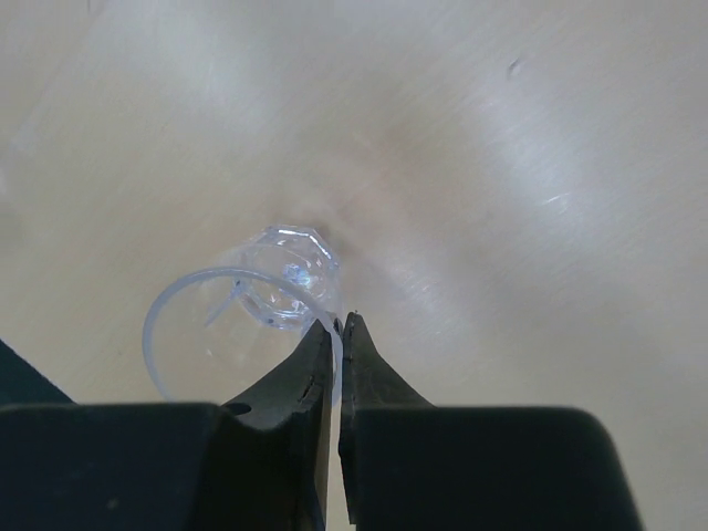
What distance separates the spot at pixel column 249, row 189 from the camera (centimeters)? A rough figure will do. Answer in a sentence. The spot at pixel column 249, row 189 lies at roughly 22 cm from the camera.
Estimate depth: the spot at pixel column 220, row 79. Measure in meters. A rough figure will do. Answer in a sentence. The depth of the spot at pixel column 220, row 79 is 0.20 m.
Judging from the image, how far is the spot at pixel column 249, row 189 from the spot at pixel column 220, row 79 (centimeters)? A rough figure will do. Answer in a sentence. The vector from the spot at pixel column 249, row 189 to the spot at pixel column 220, row 79 has a length of 5 cm.
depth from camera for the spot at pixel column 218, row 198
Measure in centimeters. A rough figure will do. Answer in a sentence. The spot at pixel column 218, row 198 lies at roughly 23 cm from the camera.
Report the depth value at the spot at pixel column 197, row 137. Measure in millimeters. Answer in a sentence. The range from the camera to the spot at pixel column 197, row 137 is 217 mm.
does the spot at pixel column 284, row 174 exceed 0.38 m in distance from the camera no
